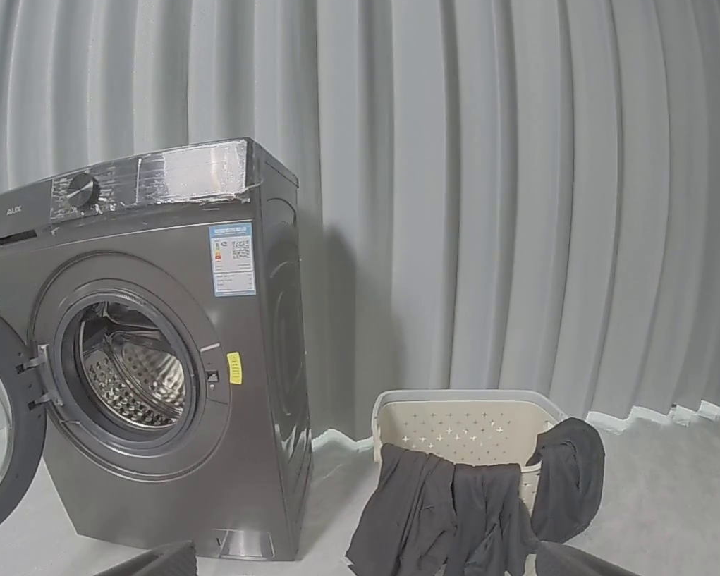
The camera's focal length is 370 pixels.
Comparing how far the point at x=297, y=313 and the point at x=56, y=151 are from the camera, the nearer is the point at x=297, y=313.
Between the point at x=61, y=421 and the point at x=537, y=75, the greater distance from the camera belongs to the point at x=537, y=75.
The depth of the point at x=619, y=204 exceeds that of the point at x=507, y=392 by 33.4 centimetres.
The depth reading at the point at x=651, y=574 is 52.3 centimetres.
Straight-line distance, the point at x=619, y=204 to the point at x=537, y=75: 50.0 centimetres.
